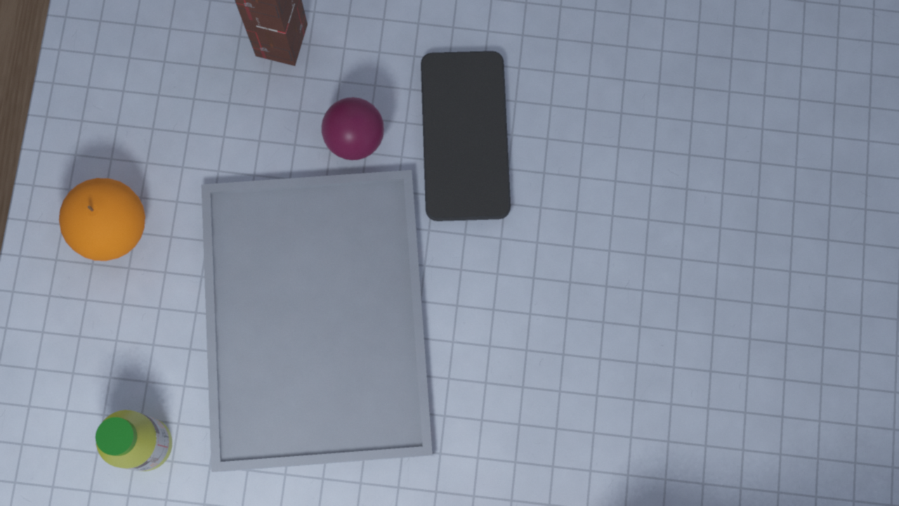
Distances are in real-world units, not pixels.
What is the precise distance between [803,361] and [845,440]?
7.8 centimetres

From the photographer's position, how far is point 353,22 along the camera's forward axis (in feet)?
3.785

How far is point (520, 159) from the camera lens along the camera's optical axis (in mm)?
1128

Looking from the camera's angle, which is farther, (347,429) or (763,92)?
(763,92)

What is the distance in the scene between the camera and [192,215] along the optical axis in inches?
43.76

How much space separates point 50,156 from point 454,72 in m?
0.380

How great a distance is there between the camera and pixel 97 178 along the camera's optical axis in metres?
1.066

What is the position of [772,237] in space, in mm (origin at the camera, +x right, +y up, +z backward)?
(296, 14, -1116)

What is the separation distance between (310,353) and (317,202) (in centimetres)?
13.9

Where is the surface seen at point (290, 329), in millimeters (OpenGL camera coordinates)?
(-142, -69, -1088)

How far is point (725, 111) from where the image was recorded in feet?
3.744

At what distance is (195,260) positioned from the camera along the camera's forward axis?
3.618 ft

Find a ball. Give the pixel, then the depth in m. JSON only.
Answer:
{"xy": [352, 128], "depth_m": 1.073}

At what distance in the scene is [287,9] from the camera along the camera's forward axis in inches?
41.31

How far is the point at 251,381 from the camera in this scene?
42.42 inches

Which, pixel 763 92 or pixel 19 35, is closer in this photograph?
pixel 763 92

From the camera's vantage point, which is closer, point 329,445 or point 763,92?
point 329,445

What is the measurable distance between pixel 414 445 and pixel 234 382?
0.549 feet

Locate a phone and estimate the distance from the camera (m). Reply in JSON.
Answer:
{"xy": [465, 136], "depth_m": 1.123}
